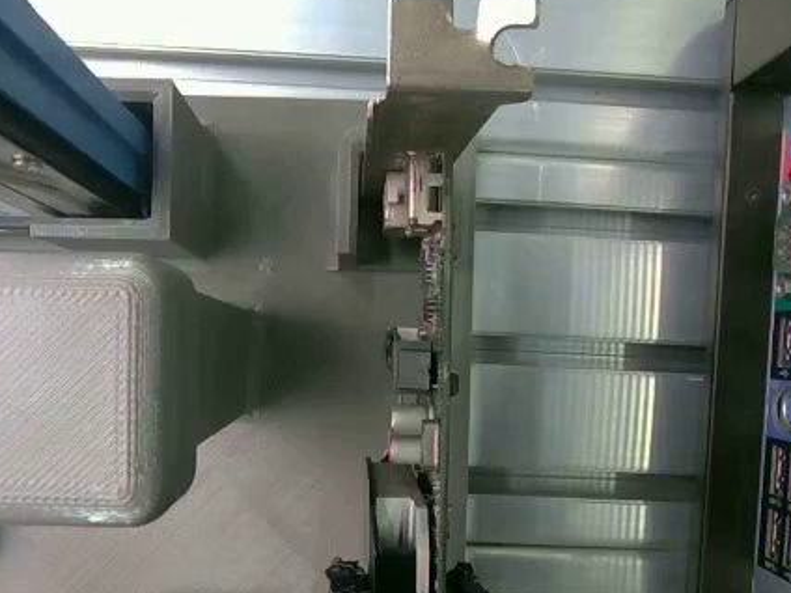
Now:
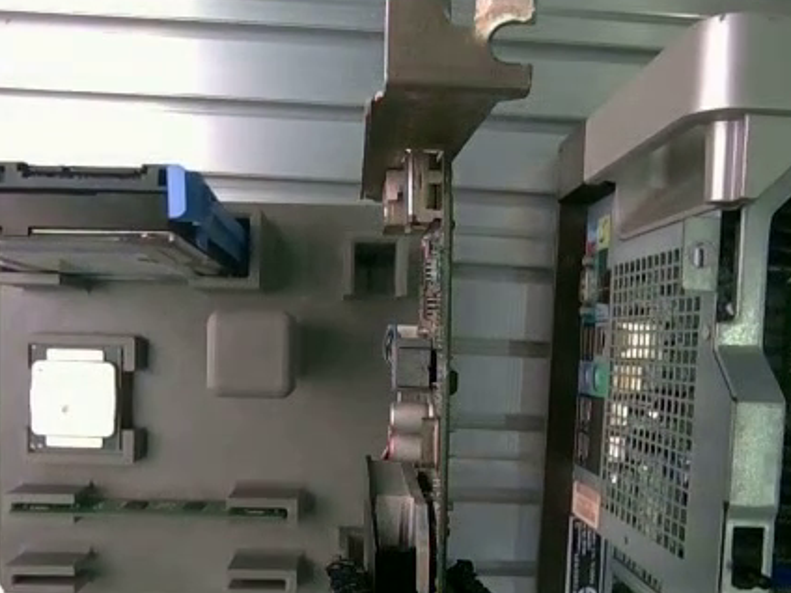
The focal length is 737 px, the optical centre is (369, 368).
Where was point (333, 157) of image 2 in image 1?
[319, 17]
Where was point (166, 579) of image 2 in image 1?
out of view
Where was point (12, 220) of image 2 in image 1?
out of view
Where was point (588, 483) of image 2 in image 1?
out of view
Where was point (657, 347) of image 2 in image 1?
out of view
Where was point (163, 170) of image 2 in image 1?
out of view
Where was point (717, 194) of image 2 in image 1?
out of view
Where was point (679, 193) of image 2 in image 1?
out of view
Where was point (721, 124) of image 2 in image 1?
out of view
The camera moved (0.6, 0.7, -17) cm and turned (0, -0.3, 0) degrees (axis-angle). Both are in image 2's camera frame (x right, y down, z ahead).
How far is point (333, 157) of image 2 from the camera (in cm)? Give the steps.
Match in image 1: (319, 17)
Lens distortion: small
Corrected for the turn = (319, 17) rotated by (0, 0.3, 0) degrees = (323, 17)
Parallax in y = 17 - 157 = -140 px
Pixels from centre = 17 - 368 = -351 px
Depth = (focal length × move down - pixels from centre × move ahead) / parallax = (737 × 0.7 - (-351) × (-17)) / (-140) = (515.9 - 5967) / (-140) = -5451.1 / (-140) = 38.9 cm
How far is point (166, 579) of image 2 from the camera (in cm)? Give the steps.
Match in image 1: out of view, so can't triangulate
Depth by eye ≈ 38.6 cm
